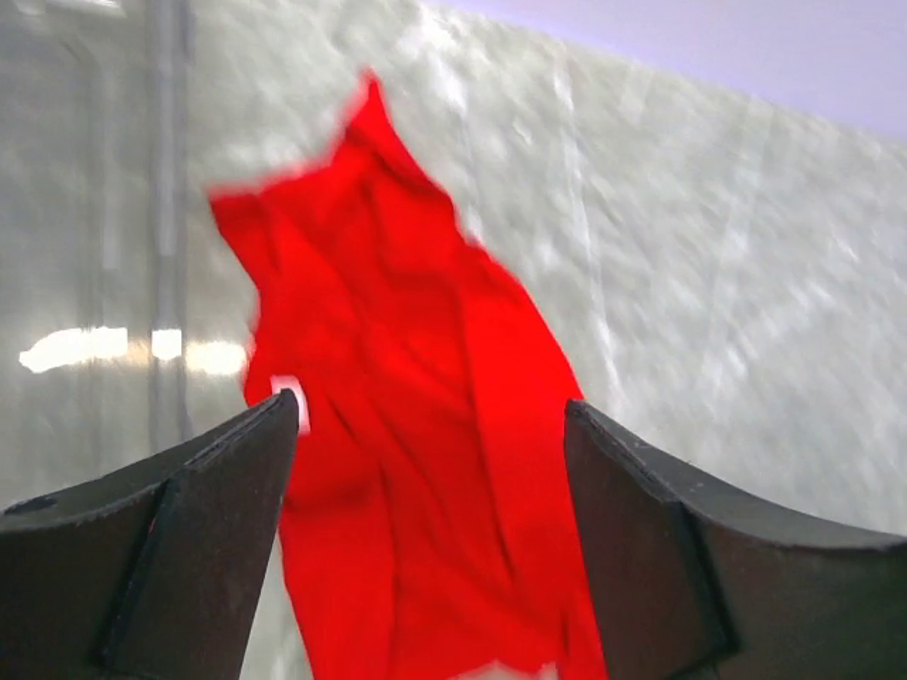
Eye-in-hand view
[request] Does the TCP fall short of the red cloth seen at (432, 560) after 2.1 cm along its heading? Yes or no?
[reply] yes
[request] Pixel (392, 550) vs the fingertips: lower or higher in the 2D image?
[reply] lower
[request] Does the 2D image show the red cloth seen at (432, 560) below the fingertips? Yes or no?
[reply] yes
